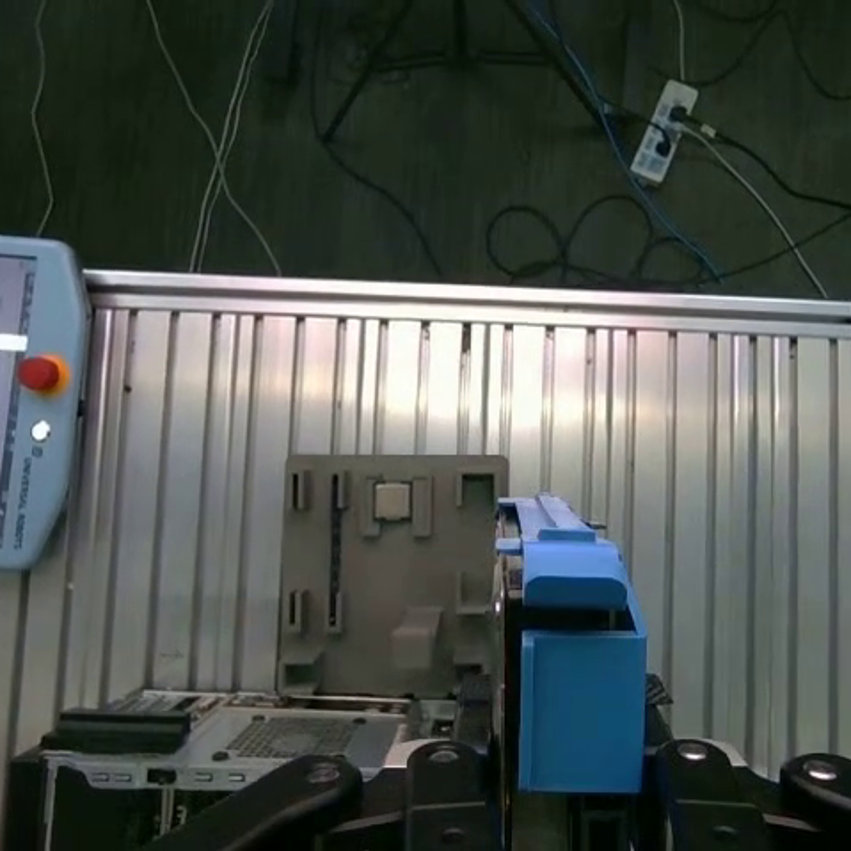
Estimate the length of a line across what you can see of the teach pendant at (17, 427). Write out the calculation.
True size: about 29.8 cm
Endpoints: (17, 238), (17, 569)
Size in pixels = 569 - 238 = 331 px
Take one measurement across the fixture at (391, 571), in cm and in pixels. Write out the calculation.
True size: about 21.9 cm
Endpoints: (385, 695), (397, 455)
Size in pixels = sqrt((397 - 385)^2 + (695 - 455)^2) = 240 px
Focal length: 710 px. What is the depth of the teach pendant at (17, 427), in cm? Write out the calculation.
Distance from the camera = focal length * true size / size in pixels = 710 * 29.8 / 331 = 63.9 cm
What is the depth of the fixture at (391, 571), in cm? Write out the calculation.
Distance from the camera = focal length * true size / size in pixels = 710 * 21.9 / 240 = 64.8 cm
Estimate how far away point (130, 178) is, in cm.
155.0
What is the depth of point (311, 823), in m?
0.098
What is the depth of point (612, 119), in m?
1.548
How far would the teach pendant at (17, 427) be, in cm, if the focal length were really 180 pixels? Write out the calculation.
Distance from the camera = focal length * true size / size in pixels = 180 * 29.8 / 331 = 16.2 cm
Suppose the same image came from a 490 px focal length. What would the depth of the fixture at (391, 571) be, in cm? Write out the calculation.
Distance from the camera = focal length * true size / size in pixels = 490 * 21.9 / 240 = 44.7 cm
